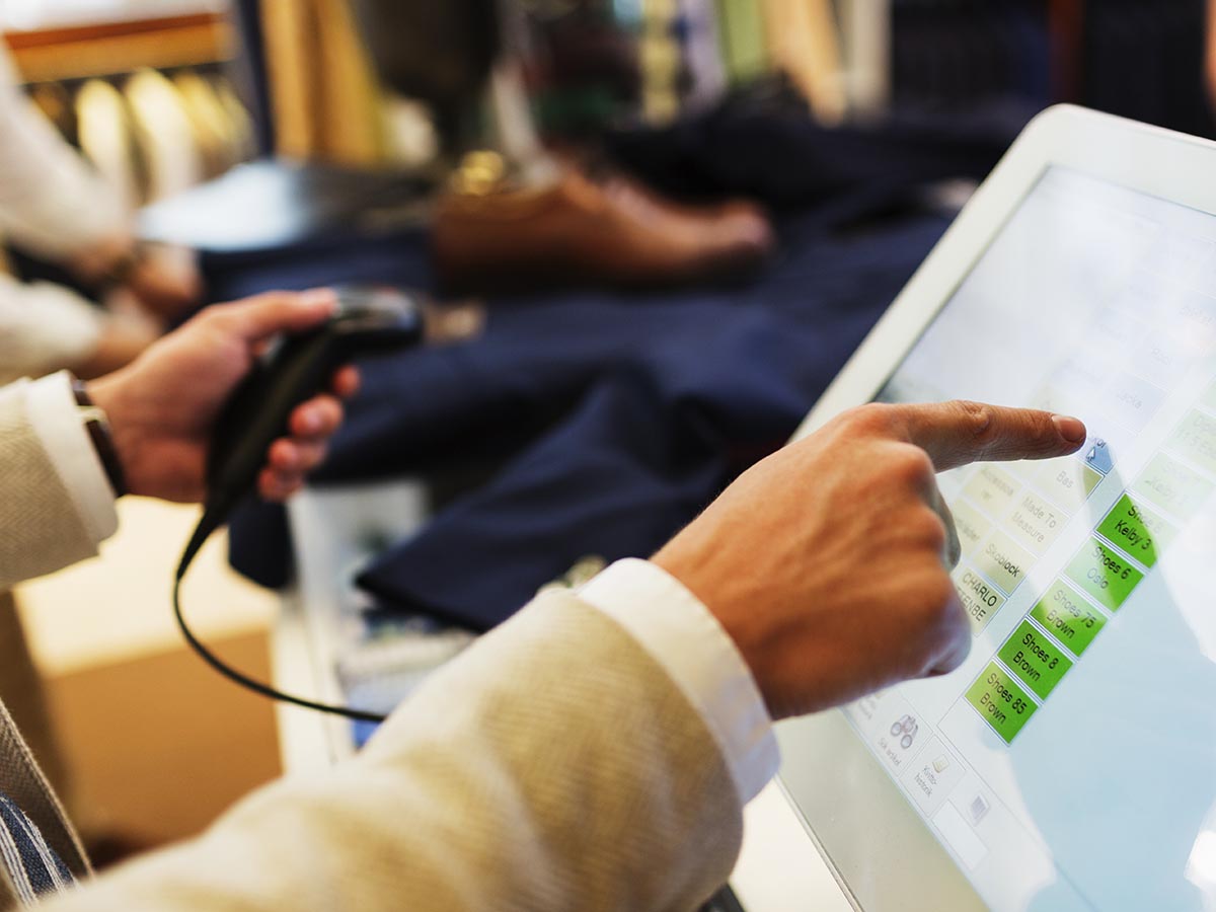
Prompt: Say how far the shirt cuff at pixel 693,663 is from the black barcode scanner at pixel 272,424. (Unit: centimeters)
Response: It's about 38.5 centimeters.

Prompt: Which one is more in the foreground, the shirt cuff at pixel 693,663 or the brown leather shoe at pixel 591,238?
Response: The shirt cuff is closer to the camera.

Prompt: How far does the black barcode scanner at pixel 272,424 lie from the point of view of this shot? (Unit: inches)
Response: Looks like 35.2 inches.

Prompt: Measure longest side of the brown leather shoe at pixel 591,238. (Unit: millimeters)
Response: That's around 253 millimeters.

